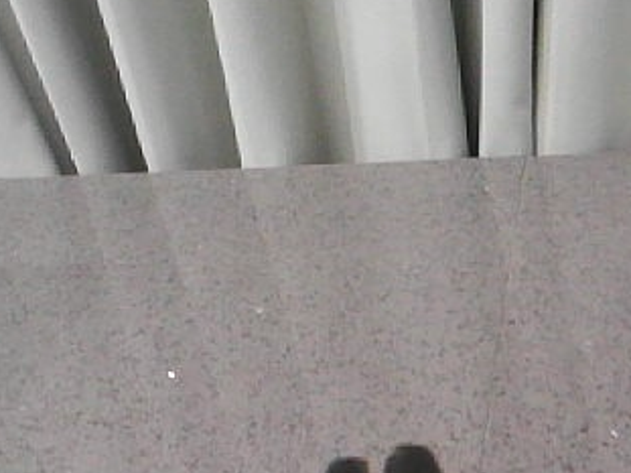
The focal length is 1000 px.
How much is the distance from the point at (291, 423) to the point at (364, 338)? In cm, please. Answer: Approx. 7.8 cm.
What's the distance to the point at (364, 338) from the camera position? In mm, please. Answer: Approx. 584 mm.
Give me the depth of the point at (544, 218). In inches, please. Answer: Approx. 26.1 in.
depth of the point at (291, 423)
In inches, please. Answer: Approx. 21.0 in.
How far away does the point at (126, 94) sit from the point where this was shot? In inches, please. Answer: Approx. 33.5 in.
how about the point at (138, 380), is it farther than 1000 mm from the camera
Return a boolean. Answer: False
